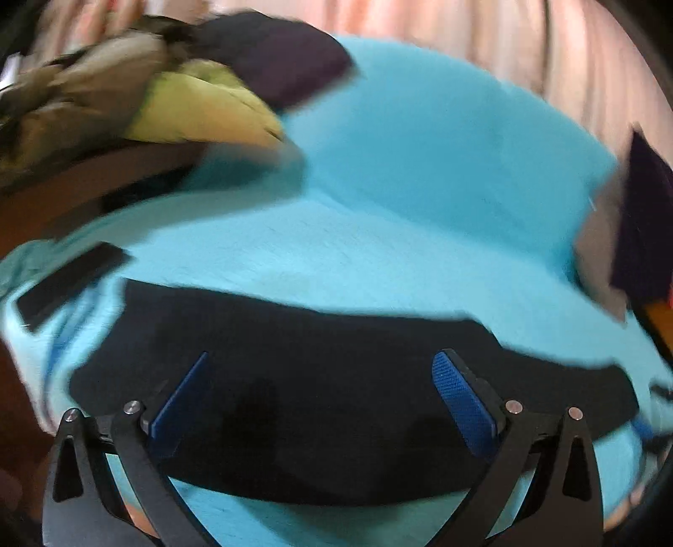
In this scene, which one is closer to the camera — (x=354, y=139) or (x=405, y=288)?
(x=405, y=288)

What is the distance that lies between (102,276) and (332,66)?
61.8 cm

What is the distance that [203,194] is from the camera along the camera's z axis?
0.522m

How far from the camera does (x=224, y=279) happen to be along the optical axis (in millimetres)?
259

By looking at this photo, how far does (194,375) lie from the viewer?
87 millimetres

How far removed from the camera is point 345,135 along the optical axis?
0.550m

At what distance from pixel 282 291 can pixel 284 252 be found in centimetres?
8.9

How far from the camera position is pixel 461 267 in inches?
16.11

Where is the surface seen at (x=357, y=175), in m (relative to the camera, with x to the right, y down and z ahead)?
(0.077, -0.236, 0.575)

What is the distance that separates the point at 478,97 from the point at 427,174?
0.271m

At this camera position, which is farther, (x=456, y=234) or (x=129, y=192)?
(x=456, y=234)

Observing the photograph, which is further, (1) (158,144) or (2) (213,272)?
(1) (158,144)

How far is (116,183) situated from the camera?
0.341 m

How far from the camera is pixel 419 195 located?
55.8 cm

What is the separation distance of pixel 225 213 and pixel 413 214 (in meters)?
0.415

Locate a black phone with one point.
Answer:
[67,282]

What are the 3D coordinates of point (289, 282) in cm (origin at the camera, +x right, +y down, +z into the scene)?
(-3.8, 0.8, 27.6)

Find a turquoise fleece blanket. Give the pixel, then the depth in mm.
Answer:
(421,189), 553 mm

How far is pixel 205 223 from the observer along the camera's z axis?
14.81 inches
